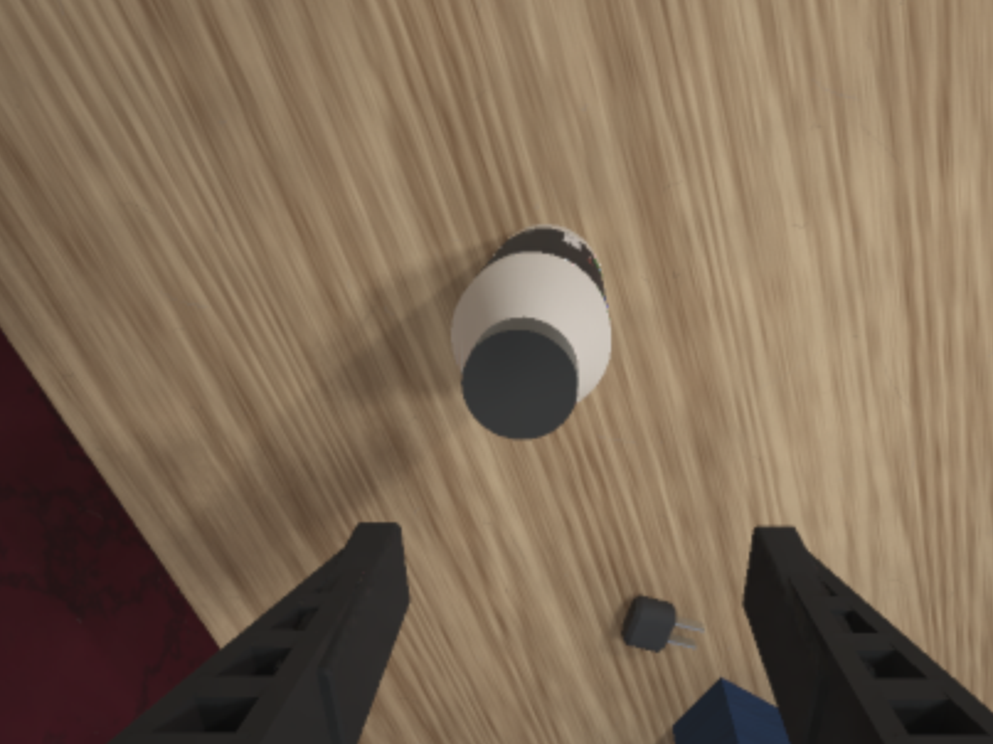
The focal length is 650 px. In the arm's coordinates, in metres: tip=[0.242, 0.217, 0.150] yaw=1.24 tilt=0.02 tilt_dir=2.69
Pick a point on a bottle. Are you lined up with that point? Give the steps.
Bottle: pixel (530, 353)
Where the gripper would land: (578, 394)
Offset right in the picture ≈ -0.012 m
Offset up in the picture ≈ 0.022 m
Picture right, in the arm's axes = (cos(yaw), sin(yaw)) = (cos(1.24), sin(1.24)) = (0.325, 0.946)
Picture up, in the arm's axes = (-sin(yaw), cos(yaw)) = (-0.946, 0.325)
Move = offset right × picture right + offset up × picture up = -0.012 × (0.325, 0.946) + 0.022 × (-0.946, 0.325) = (-0.025, -0.004) m
Target = tip + move = (0.242, 0.217) + (-0.025, -0.004) = (0.217, 0.213) m
Distance to move = √((-0.025)² + (-0.004)²) = 0.025 m
Lined up (within 0.02 m)? 0.025 ≥ 0.02, so no
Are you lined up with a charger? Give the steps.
Charger: pixel (654, 624)
Where the gripper would land: (578, 394)
Offset right in the picture ≈ 0.042 m
Offset up in the picture ≈ -0.166 m
Picture right, in the arm's axes = (cos(yaw), sin(yaw)) = (cos(1.24), sin(1.24)) = (0.325, 0.946)
Picture up, in the arm's axes = (-sin(yaw), cos(yaw)) = (-0.946, 0.325)
Move = offset right × picture right + offset up × picture up = 0.042 × (0.325, 0.946) + (-0.166) × (-0.946, 0.325) = (0.171, -0.014) m
Target = tip + move = (0.242, 0.217) + (0.171, -0.014) = (0.413, 0.203) m
Distance to move = √(0.171² + (-0.014)²) = 0.172 m
Lined up (within 0.02 m)? 0.172 ≥ 0.02, so no
